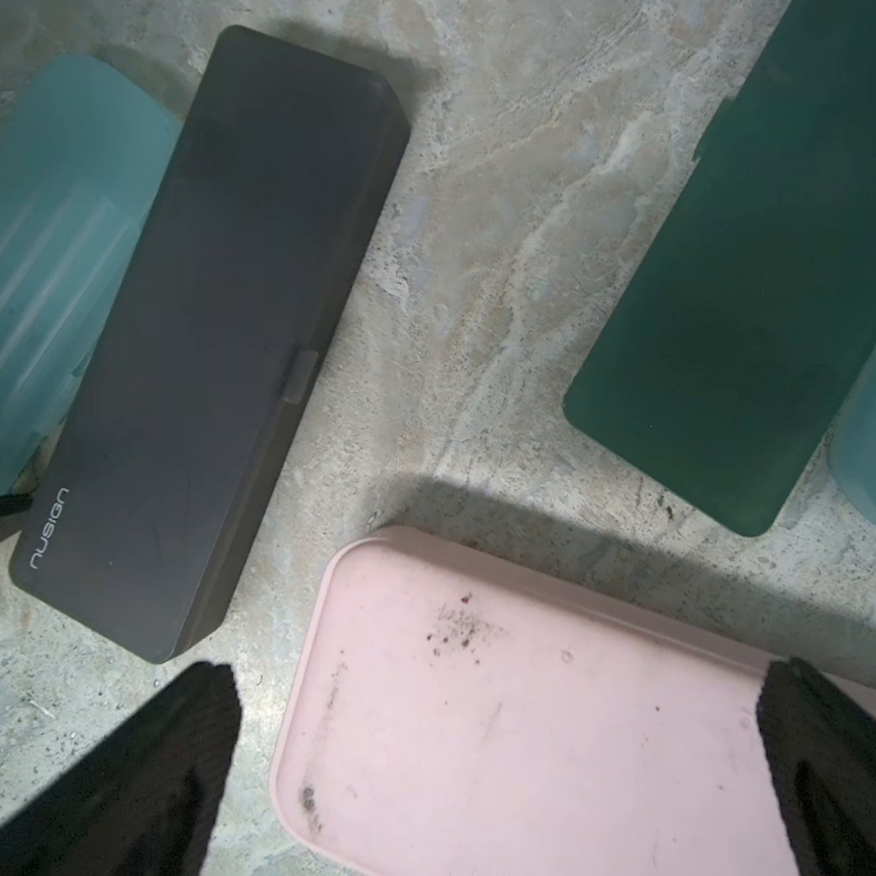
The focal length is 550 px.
How wide is the black case near (154, 493) from the gripper's point of view? In centimeters, please. Just the number.
7.7
What is the length of the black case near (154, 493) at its widest or tallest, whichever is longer? In centimeters, please. Just the number.
19.4
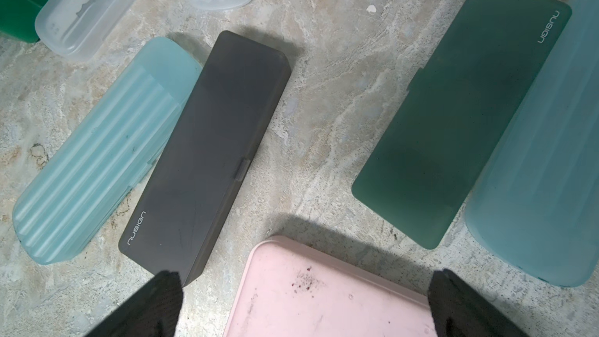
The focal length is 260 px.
How wide is the pale blue pencil case near (107, 155) from the gripper's point of view? In centimeters, please. Just the number.
8.2
